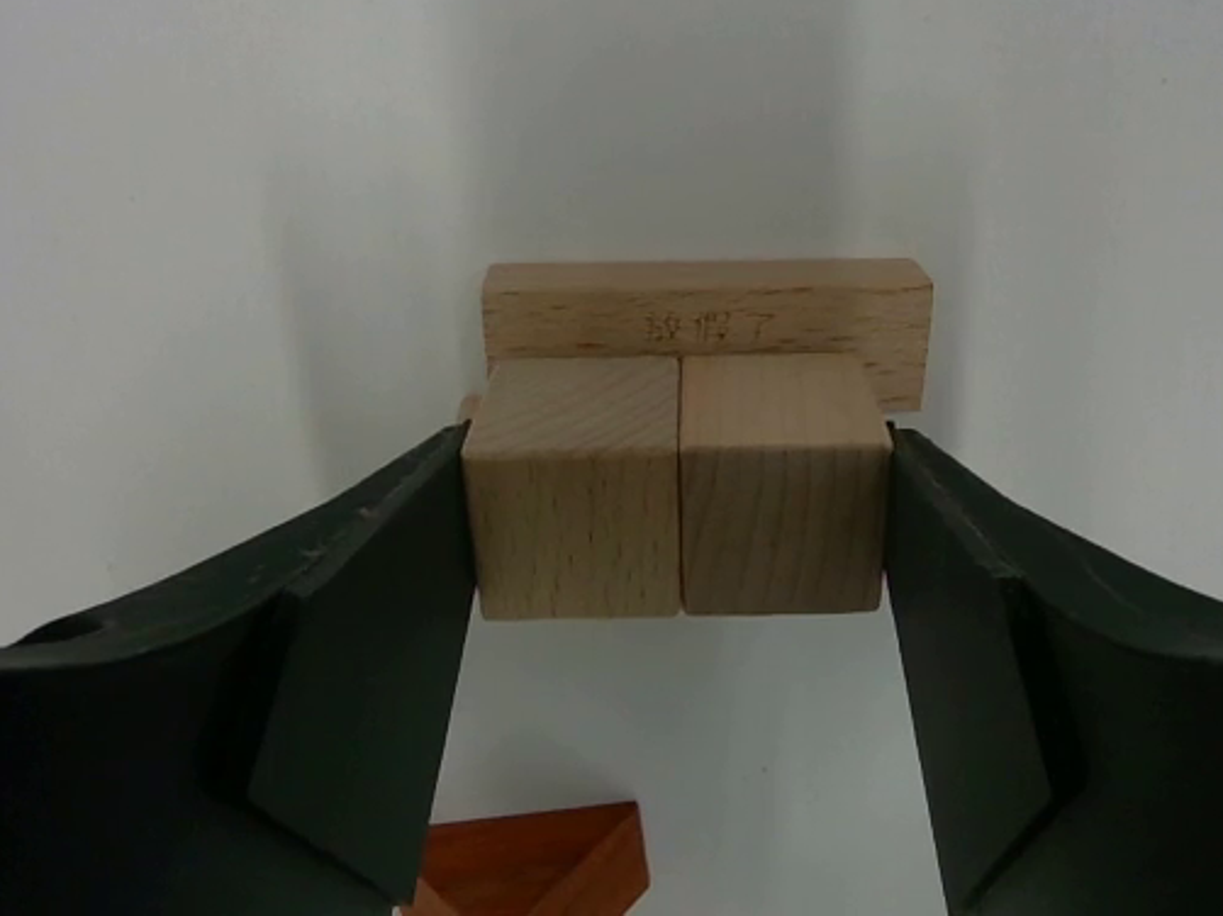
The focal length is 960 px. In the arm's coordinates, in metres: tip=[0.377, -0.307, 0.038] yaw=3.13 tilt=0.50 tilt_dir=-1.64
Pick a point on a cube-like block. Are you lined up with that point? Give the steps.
Cube-like block: at (788, 447)
Spot straight below the gripper: (679, 451)
Offset right in the picture ≈ 0.015 m
Offset up in the picture ≈ 0.007 m
Picture right, in the arm's axes = (cos(yaw), sin(yaw)) = (cos(3.13), sin(3.13)) = (-1.000, 0.012)
Picture up, in the arm's axes = (-sin(yaw), cos(yaw)) = (-0.012, -1.000)
Move = offset right * picture right + offset up * picture up = 0.015 * (-1.000, 0.012) + 0.007 * (-0.012, -1.000) = (-0.015, -0.007) m
Target = tip + move = (0.377, -0.307) + (-0.015, -0.007) = (0.362, -0.314) m
Distance to move = sqrt((-0.015)^2 + (-0.007)^2) = 0.017 m
Lined up (within 0.02 m)? 0.017 < 0.02, so yes
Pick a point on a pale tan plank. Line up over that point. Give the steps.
Pale tan plank: at (863, 308)
Spot straight below the gripper: (679, 451)
Offset right in the picture ≈ 0.031 m
Offset up in the picture ≈ 0.017 m
Picture right, in the arm's axes = (cos(yaw), sin(yaw)) = (cos(3.13), sin(3.13)) = (-1.000, 0.012)
Picture up, in the arm's axes = (-sin(yaw), cos(yaw)) = (-0.012, -1.000)
Move = offset right * picture right + offset up * picture up = 0.031 * (-1.000, 0.012) + 0.017 * (-0.012, -1.000) = (-0.031, -0.017) m
Target = tip + move = (0.377, -0.307) + (-0.031, -0.017) = (0.346, -0.324) m
Distance to move = sqrt((-0.031)^2 + (-0.017)^2) = 0.035 m
Lined up already (within 0.02 m)? 0.035 >= 0.02, so no
